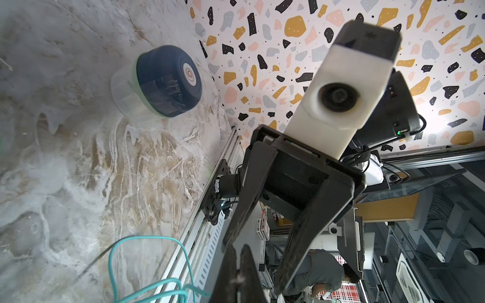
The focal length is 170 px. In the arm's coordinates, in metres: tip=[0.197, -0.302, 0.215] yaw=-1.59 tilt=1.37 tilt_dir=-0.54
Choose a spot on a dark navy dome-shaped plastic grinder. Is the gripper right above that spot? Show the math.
Dark navy dome-shaped plastic grinder: at (168, 81)
Where the gripper would land: (43, 260)
Error right in the image ≈ -0.005 m, ignoring height (the point only appears right of the landing spot because of the viewpoint)
Error up in the image ≈ 0.186 m
Image right, in the arm's axes = (cos(yaw), sin(yaw)) = (cos(-1.59), sin(-1.59)) = (-0.019, -1.000)
Image up, in the arm's axes = (-sin(yaw), cos(yaw)) = (1.000, -0.019)
Move = error right × image right + error up × image up = -0.005 × (-0.019, -1.000) + 0.186 × (1.000, -0.019) = (0.186, 0.001) m
Goal = tip + move = (0.197, -0.302) + (0.186, 0.001) = (0.383, -0.301) m
Distance to move = √(0.186² + 0.001²) = 0.186 m
Lined up (within 0.02 m)? 0.186 ≥ 0.02, so no
